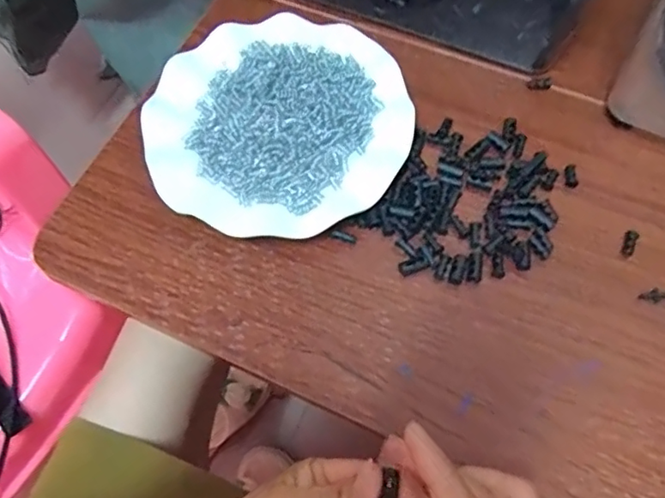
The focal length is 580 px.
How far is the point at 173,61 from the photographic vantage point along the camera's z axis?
0.416m

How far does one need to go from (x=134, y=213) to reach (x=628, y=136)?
35.4cm

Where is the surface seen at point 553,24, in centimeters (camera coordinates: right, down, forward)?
(15.4, -15.7, 39.8)

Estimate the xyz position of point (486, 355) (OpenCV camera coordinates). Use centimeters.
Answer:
(9.3, 6.4, 35.1)

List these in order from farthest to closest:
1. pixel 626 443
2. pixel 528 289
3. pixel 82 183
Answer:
pixel 82 183, pixel 528 289, pixel 626 443

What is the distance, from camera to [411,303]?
0.366 m

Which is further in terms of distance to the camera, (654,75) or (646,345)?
(654,75)

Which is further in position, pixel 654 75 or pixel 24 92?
pixel 24 92

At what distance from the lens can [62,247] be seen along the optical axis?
384 millimetres

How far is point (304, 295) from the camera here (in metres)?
0.371

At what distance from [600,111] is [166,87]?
0.319m

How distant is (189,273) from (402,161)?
0.160 m

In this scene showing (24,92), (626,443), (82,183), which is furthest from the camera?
(24,92)

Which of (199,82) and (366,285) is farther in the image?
(199,82)

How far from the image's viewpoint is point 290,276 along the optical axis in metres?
0.376

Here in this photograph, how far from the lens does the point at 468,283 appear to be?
0.369 metres

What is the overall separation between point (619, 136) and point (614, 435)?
208mm

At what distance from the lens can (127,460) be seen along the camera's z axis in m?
0.414

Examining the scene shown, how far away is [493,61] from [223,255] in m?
0.248

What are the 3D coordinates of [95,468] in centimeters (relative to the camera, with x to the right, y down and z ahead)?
(-16.9, 15.6, 41.5)

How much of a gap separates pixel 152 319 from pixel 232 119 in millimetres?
150

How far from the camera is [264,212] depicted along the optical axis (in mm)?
379

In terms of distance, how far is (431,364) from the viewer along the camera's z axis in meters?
0.349
